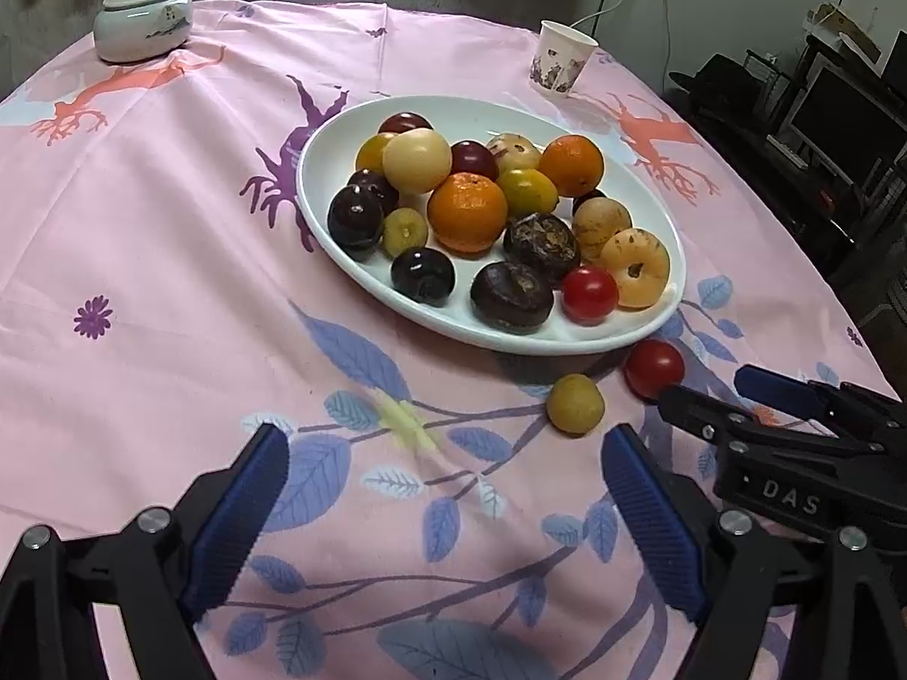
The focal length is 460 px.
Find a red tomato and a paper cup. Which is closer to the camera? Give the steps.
Red tomato: pixel (590, 289), depth: about 23.5 cm
Paper cup: pixel (565, 50), depth: about 45.2 cm
Depths: 23.5 < 45.2
Answer: red tomato
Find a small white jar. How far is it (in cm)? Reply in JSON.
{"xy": [142, 20], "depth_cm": 36.9}
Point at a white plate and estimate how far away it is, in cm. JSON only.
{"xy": [329, 158], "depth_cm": 27.6}
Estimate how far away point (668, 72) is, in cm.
119.9
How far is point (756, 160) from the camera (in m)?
0.919
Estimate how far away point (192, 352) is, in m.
0.192
